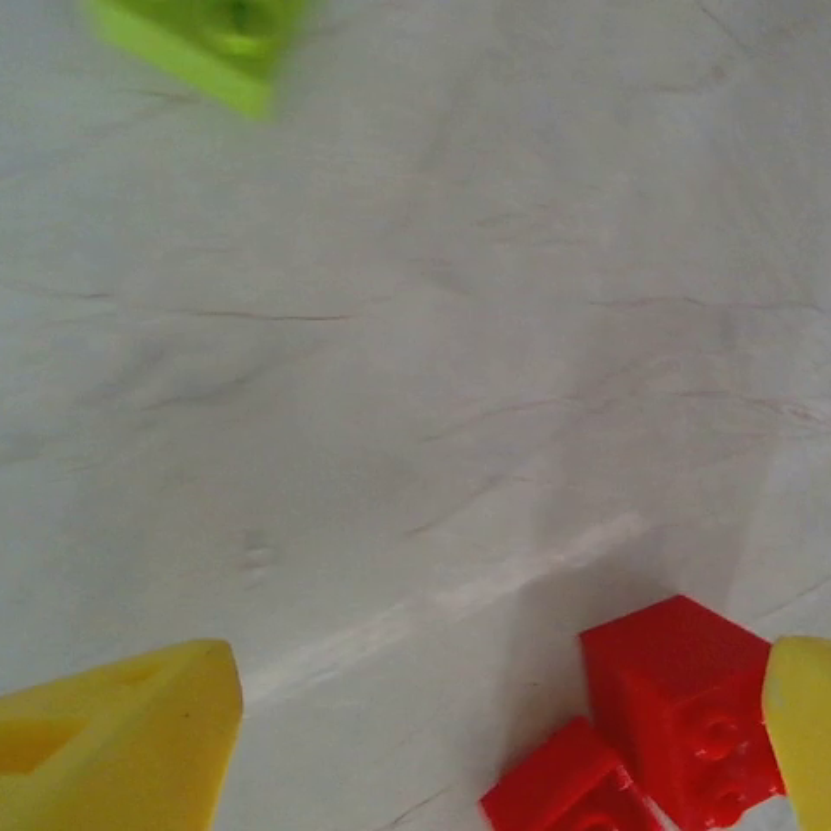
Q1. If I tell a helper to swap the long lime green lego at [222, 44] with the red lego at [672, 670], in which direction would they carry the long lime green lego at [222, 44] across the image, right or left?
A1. right

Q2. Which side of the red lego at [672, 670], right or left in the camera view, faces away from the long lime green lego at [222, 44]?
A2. right

